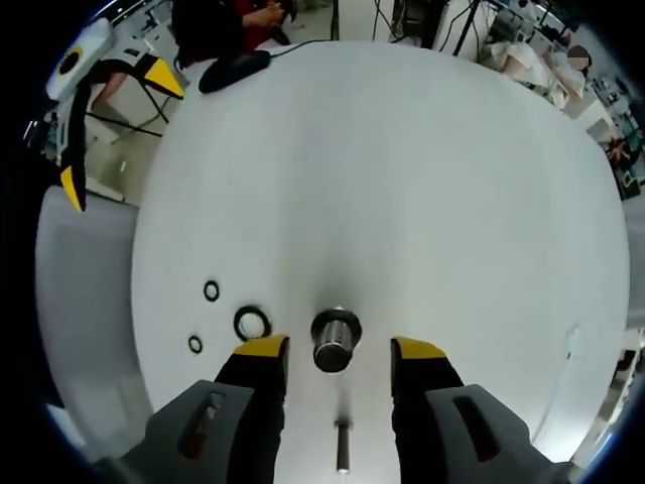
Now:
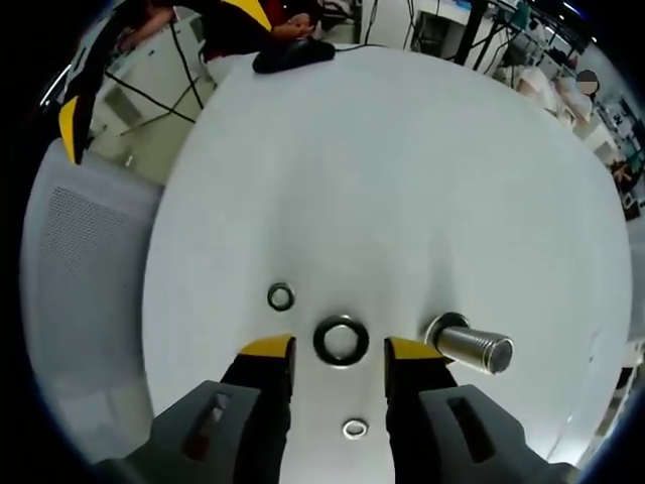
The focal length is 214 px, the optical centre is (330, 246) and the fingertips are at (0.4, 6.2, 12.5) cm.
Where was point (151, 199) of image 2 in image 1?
[131, 220]
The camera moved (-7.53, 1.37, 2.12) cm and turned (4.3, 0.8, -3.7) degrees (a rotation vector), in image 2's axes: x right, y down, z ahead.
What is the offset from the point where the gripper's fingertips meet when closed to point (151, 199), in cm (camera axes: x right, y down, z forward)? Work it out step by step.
Match in image 1: (131, 220)
Lens distortion: too large to triangulate
Depth by eye ≈ 16.2 cm
Right of the camera ≈ -18.7 cm
Down from the camera ≈ -4.9 cm
Offset = (right, down, depth) − fingertips = (-18.7, -4.9, 16.2) − (0.4, 6.2, 12.5) = (-19.1, -11.1, 3.7) cm
Is that point where the fingertips would close? no
